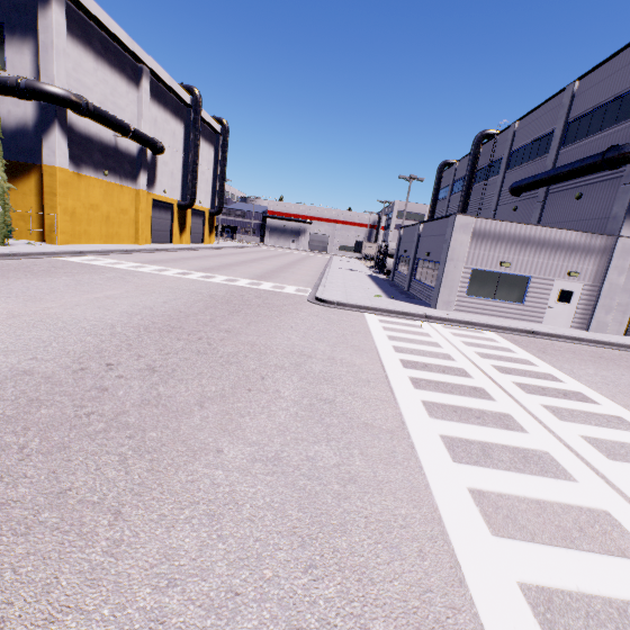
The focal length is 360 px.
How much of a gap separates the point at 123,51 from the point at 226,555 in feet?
122

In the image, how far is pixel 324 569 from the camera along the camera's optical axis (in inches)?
129

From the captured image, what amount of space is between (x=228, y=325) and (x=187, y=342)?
88.4 inches

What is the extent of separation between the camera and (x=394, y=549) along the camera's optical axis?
143 inches

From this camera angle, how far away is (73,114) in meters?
24.5

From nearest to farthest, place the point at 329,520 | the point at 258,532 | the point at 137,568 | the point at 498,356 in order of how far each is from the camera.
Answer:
the point at 137,568 → the point at 258,532 → the point at 329,520 → the point at 498,356

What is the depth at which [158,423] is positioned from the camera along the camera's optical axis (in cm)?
530

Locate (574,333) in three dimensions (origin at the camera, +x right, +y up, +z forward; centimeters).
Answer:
(1270, -94, 1770)

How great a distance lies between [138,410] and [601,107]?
28.4 meters

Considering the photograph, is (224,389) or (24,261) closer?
(224,389)

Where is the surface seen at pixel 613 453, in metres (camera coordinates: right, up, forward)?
(5.32, -2.49, 6.38)

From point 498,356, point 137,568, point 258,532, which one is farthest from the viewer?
point 498,356

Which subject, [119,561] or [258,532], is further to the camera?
[258,532]

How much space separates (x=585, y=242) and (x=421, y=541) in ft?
66.0

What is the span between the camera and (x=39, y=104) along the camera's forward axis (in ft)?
75.2

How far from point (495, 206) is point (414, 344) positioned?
88.4 ft

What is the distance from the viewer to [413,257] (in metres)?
26.6

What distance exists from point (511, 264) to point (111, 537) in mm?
20156

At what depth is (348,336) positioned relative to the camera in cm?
1195

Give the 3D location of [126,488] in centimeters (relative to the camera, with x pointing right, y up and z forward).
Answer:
(-209, -194, 393)

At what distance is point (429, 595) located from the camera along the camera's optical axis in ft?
10.4

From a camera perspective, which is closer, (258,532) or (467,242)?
(258,532)

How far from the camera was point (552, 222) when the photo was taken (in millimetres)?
24092
